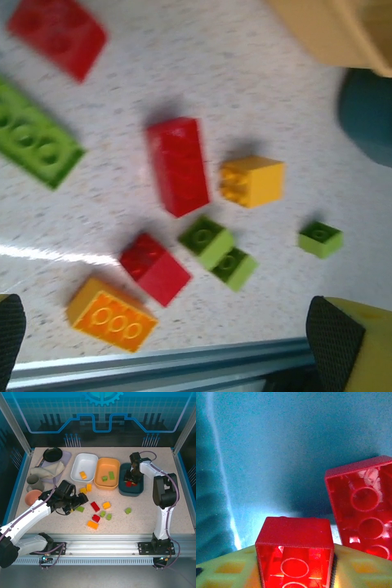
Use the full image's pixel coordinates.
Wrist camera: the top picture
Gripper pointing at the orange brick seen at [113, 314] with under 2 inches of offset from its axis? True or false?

False

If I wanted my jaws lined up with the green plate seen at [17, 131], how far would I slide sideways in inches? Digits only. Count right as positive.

-3.1

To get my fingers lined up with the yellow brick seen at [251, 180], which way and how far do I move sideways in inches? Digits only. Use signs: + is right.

+2.5

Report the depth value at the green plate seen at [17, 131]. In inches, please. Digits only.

6.7

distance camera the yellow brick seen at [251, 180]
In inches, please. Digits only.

9.4

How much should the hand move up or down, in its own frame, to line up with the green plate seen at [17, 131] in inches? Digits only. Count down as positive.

-1.0

